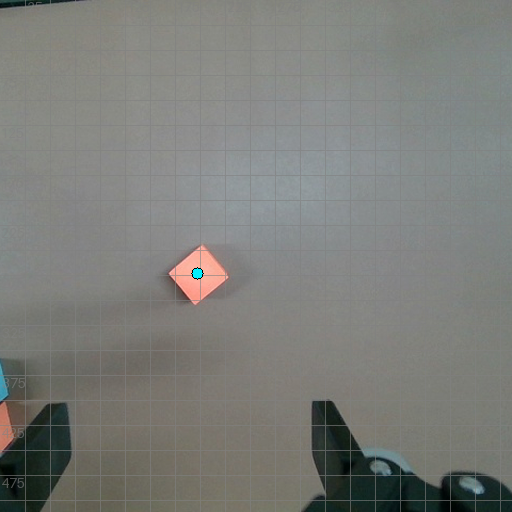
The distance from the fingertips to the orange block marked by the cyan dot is 42.0 centimeters.
